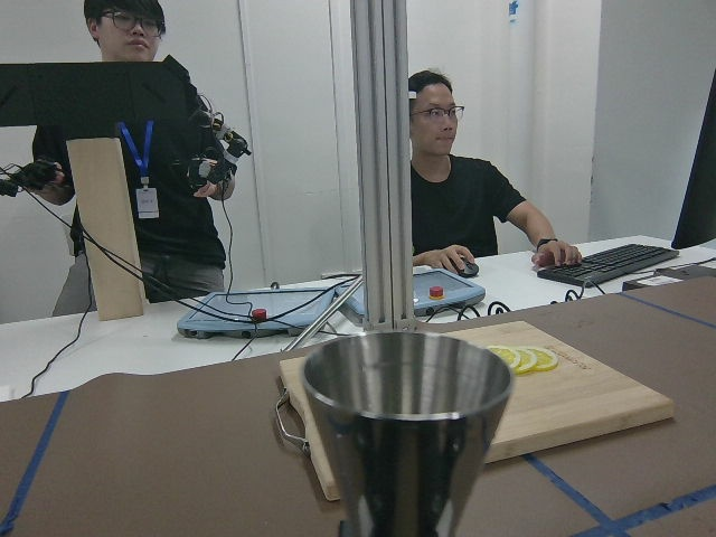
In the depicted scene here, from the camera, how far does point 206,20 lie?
227.5cm

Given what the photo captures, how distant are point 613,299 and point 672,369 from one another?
9.94 inches

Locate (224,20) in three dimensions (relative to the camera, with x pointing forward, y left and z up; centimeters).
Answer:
(229.8, 59.4, 110.9)

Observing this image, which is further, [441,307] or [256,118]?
[256,118]

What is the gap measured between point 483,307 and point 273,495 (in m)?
0.798

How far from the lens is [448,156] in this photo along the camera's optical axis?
5.584ft

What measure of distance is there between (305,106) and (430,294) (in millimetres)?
1675

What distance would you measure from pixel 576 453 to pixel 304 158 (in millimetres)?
2264

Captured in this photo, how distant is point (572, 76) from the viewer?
2.365 metres

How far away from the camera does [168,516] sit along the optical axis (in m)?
0.387

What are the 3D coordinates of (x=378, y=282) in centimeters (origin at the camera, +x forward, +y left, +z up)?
(66.3, -2.6, -1.4)

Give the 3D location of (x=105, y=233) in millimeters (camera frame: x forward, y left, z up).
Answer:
(1127, 548, 83)

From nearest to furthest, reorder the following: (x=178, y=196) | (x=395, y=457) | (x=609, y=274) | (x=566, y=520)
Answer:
(x=395, y=457) < (x=566, y=520) < (x=609, y=274) < (x=178, y=196)

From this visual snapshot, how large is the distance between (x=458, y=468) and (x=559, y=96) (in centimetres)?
259.0

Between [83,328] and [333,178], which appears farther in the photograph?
[333,178]

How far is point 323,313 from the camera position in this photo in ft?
3.258

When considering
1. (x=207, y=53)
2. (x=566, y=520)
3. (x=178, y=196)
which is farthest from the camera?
(x=207, y=53)

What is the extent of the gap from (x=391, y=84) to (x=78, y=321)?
3.021ft

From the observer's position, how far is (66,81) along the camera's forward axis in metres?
1.043

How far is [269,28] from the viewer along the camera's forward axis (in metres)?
2.363

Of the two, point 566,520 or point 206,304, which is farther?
point 206,304

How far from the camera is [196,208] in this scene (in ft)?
5.205

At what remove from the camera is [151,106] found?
43.26 inches
